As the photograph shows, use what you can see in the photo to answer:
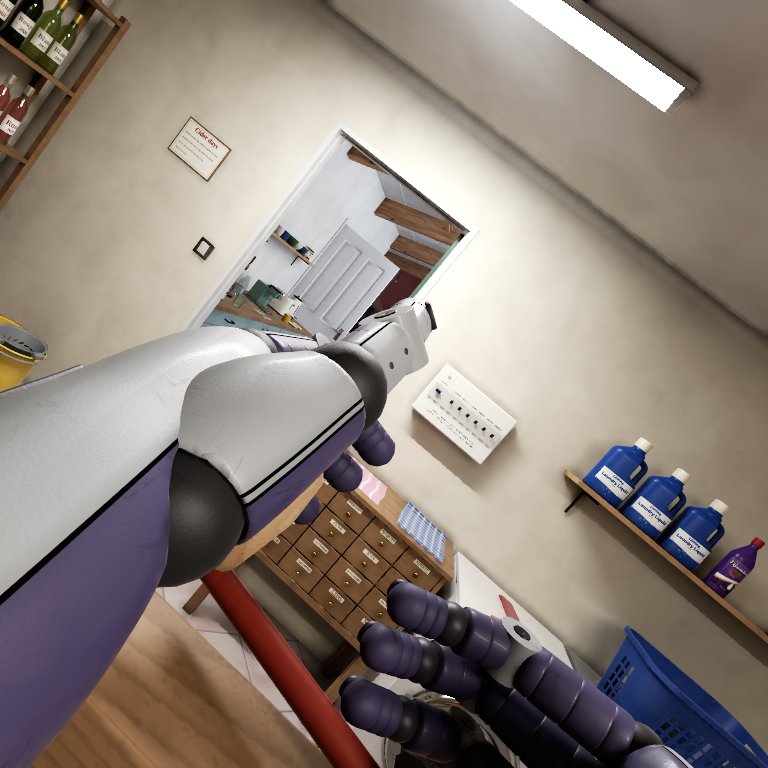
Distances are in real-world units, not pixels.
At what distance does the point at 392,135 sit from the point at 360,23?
514 millimetres

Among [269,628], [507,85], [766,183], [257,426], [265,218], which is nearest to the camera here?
[257,426]

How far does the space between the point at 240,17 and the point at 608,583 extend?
313.9cm

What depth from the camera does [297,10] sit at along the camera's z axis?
7.396 ft

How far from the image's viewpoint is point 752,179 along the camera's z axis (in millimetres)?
1340

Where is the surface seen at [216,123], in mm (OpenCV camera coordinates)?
(-816, -1270, 2317)

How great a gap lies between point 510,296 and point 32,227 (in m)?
2.45

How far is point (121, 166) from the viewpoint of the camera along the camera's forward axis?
2.39 m

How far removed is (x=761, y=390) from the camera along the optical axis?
6.542 feet

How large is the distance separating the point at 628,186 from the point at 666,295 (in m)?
0.54

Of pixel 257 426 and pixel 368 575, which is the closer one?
pixel 257 426

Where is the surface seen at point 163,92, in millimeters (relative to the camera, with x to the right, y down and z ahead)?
(-1092, -1443, 2354)

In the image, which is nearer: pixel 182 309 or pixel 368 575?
pixel 368 575

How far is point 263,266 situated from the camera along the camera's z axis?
4.41m

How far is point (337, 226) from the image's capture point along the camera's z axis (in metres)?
5.13

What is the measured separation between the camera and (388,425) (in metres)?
2.22

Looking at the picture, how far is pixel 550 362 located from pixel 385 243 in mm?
5223

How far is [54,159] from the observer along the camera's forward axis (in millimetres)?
2442

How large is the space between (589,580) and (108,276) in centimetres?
271.8

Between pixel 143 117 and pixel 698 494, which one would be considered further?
pixel 143 117

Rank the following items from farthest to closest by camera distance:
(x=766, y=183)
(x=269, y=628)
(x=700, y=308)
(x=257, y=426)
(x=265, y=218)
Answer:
(x=265, y=218) → (x=700, y=308) → (x=766, y=183) → (x=269, y=628) → (x=257, y=426)

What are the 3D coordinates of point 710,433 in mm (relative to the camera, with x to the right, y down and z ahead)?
(1389, 211, 2023)

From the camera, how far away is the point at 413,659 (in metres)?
0.17
